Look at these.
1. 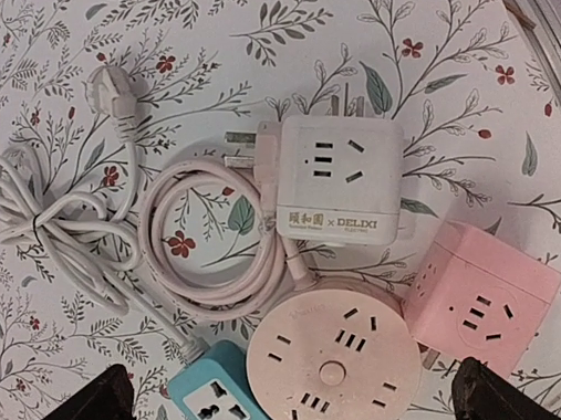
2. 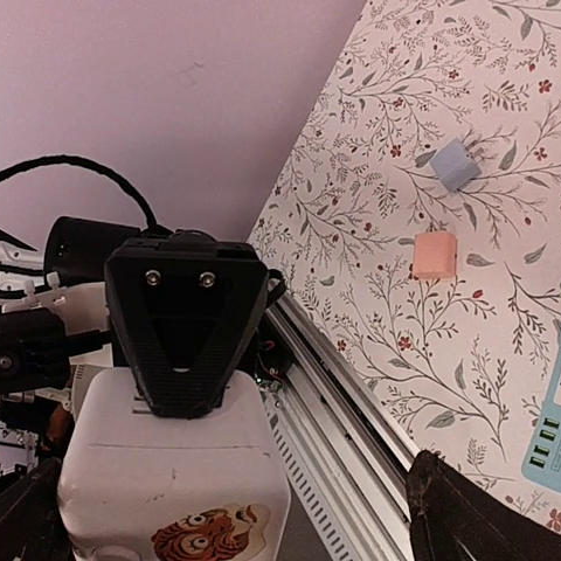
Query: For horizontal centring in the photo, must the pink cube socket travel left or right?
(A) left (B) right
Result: (A)
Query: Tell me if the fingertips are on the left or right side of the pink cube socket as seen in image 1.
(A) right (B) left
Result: (B)
